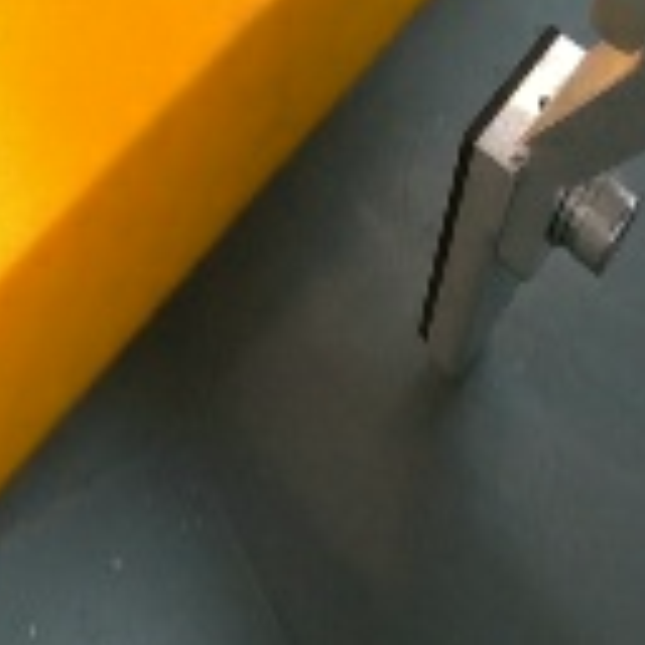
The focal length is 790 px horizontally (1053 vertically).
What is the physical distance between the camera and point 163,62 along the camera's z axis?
117mm

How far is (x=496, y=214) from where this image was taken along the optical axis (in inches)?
4.24

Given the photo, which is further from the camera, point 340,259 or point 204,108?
point 340,259

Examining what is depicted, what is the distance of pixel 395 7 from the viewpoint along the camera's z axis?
0.548 feet

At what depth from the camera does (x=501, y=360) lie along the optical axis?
0.146 meters

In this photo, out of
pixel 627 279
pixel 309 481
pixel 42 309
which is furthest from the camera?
pixel 627 279

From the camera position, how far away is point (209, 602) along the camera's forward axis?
0.405 feet

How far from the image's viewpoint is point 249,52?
0.126 meters

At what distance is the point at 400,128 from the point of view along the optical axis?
165mm

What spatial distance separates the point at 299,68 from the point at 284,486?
5.7cm

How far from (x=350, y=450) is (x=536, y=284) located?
45 millimetres

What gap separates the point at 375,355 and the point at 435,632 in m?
0.038

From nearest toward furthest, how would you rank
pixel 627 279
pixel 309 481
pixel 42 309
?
1. pixel 42 309
2. pixel 309 481
3. pixel 627 279

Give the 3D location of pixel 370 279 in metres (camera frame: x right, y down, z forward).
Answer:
(0.009, -0.006, 0.150)

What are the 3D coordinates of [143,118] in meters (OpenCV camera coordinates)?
(-0.026, -0.022, 0.113)

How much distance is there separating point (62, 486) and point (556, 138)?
0.086 metres

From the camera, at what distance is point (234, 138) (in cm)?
13.5

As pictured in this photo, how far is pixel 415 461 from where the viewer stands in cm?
13.7

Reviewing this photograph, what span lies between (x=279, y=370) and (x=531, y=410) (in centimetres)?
4.5

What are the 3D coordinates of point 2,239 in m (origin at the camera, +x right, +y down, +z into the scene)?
(-0.043, -0.008, 0.102)

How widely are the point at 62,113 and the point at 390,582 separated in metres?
0.075

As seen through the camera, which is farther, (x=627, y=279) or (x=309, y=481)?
(x=627, y=279)

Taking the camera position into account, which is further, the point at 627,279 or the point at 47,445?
the point at 627,279
